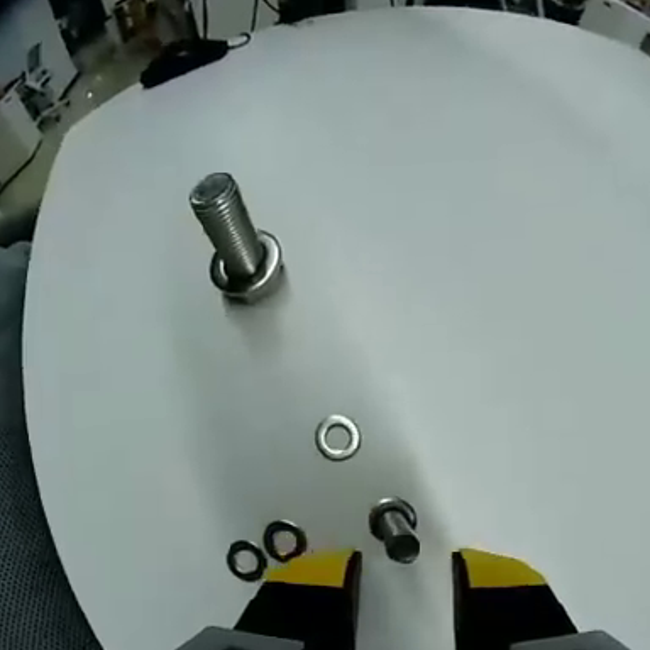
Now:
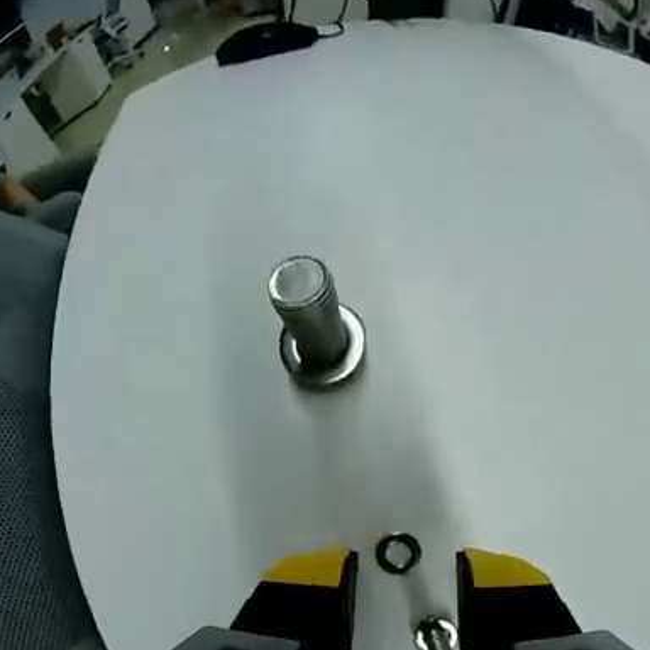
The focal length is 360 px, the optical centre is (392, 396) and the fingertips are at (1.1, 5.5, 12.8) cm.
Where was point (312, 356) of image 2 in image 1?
[236, 271]
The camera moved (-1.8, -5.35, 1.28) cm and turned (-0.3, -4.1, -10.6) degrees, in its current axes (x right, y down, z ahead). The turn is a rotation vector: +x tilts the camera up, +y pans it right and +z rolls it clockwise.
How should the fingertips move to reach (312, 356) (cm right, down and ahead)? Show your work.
In image 1: (236, 271)
Lens distortion: too large to triangulate
Estimated depth ~ 13.5 cm
Right of the camera = (x - centre x) * depth / focal length = (312 - 392) * 13.5 / 360 = -3.0 cm
Down from the camera = (y - centre y) * depth / focal length = (356 - 396) * 13.5 / 360 = -1.5 cm
From the fingertips = (right, down, depth) - fingertips = (-3.0, -1.5, 13.5) - (1.1, 5.5, 12.8) = (-4.1, -7.0, 0.7) cm
Between the fingers? no
